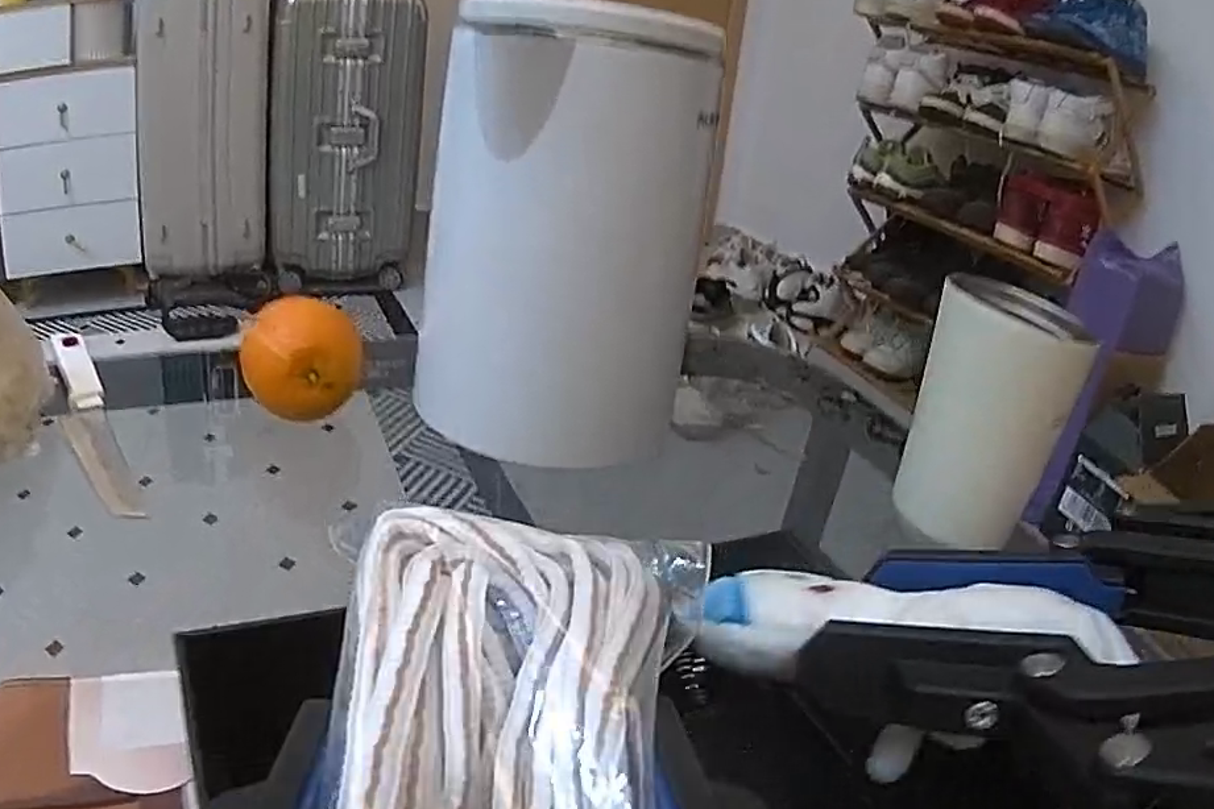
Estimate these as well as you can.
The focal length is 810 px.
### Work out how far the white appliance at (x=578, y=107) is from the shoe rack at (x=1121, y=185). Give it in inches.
About 59.4 in.

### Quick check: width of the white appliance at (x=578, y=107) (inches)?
About 5.1 in.

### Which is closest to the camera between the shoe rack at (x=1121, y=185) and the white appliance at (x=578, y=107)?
The white appliance.

